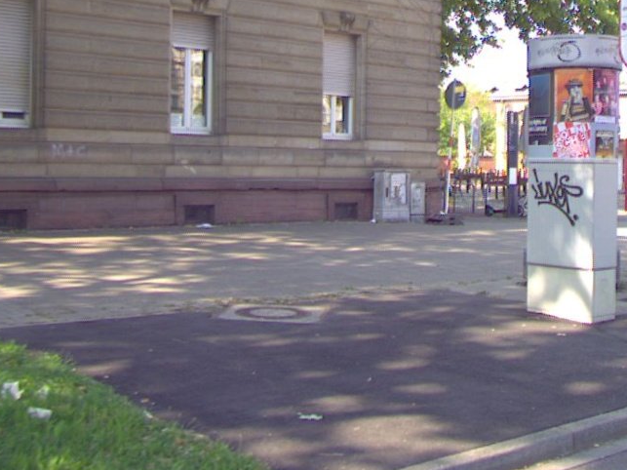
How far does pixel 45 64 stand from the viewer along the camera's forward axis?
50.6 feet

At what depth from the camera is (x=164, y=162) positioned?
16901 millimetres

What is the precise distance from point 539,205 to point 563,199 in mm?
258

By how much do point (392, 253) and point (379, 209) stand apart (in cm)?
607

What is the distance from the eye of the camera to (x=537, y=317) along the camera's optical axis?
28.4ft

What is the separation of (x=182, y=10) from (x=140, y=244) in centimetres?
531

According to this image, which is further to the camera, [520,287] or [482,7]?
[482,7]

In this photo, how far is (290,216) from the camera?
60.9 feet

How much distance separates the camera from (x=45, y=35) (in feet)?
50.6

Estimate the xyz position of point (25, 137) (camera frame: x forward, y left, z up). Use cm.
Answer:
(1533, 452, 149)

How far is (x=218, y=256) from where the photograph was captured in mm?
12637

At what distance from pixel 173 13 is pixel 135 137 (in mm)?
2228

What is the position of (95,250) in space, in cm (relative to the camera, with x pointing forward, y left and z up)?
(1296, 287, -18)

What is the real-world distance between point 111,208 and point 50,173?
3.90 ft

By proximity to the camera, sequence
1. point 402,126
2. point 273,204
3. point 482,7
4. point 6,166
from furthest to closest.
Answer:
point 482,7 → point 402,126 → point 273,204 → point 6,166

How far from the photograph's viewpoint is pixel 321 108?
2338 cm

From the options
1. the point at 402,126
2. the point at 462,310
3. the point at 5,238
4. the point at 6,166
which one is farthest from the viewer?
the point at 402,126

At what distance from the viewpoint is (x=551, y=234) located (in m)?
9.02

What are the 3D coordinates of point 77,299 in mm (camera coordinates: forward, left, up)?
(9097, 2169, -569)

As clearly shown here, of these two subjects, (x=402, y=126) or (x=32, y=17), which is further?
(x=402, y=126)

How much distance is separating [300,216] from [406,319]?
33.8 feet

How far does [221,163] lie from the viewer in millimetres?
17631
